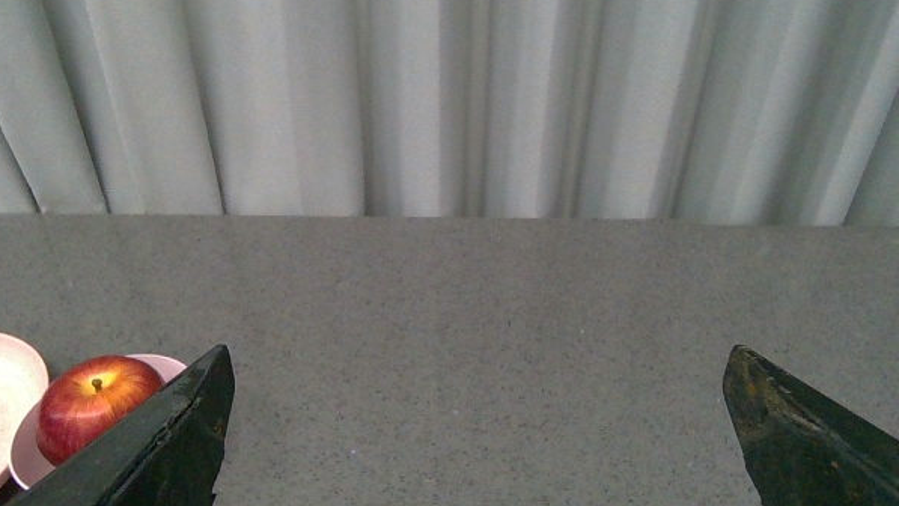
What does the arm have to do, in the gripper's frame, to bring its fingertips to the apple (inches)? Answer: left by 8, down by 8, forward by 8
